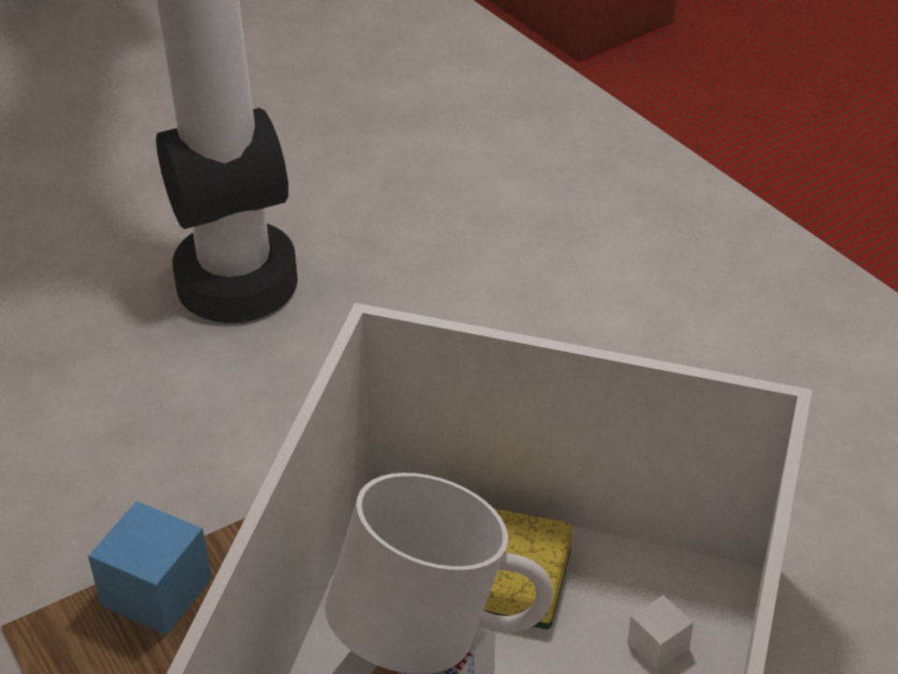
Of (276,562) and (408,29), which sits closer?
(276,562)

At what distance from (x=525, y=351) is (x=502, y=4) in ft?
6.705

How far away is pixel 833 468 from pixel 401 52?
0.658 meters

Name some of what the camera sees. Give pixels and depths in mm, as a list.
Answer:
- block (659, 632): 1001 mm

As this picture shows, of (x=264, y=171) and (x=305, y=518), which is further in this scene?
(x=264, y=171)

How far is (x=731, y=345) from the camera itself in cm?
124.8

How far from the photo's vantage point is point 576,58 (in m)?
2.820

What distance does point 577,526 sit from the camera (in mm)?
1103

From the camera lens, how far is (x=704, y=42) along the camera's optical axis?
9.415 ft

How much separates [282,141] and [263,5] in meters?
0.249

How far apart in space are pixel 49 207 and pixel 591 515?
0.596 meters

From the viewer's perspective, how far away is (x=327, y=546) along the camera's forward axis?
1.048 meters

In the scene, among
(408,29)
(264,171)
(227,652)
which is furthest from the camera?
(408,29)

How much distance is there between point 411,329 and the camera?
1021 millimetres

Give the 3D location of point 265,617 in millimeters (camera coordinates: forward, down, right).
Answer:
(939, 169, -111)

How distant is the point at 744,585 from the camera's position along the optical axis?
106.4cm

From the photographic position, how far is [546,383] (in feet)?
3.338

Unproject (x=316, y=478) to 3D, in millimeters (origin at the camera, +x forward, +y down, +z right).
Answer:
(991, 90, -84)
